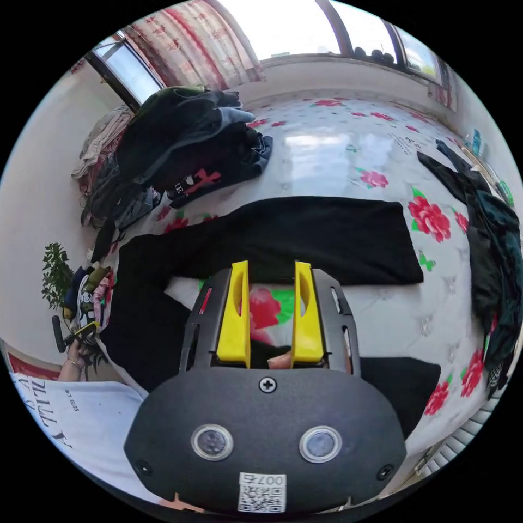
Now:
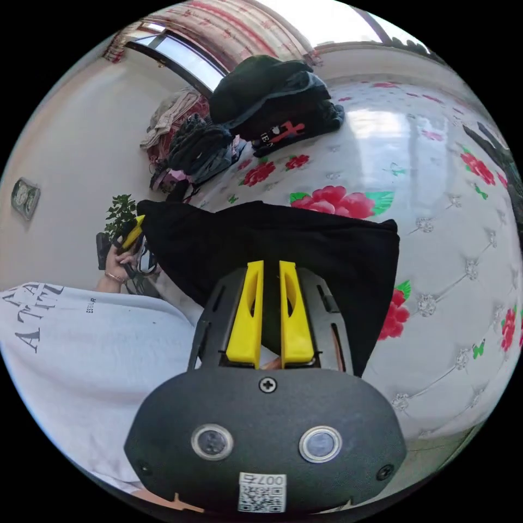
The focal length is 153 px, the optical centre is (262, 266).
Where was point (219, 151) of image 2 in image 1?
[139, 196]
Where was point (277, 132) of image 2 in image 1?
[191, 182]
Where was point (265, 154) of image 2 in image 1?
[181, 205]
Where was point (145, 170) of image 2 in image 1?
[76, 204]
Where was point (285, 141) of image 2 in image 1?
[201, 191]
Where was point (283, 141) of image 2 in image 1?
[198, 191]
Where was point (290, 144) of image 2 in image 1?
[206, 194]
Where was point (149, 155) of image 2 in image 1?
[80, 186]
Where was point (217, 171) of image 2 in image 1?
[140, 216]
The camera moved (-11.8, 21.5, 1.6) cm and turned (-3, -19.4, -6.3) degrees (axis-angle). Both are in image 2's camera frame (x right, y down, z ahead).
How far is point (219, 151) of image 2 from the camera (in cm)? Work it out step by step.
In image 1: (139, 196)
Lens distortion: too large to triangulate
Depth ≈ 74.7 cm
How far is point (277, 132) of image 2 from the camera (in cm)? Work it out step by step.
In image 1: (191, 182)
Lens distortion: too large to triangulate
Depth ≈ 50.6 cm
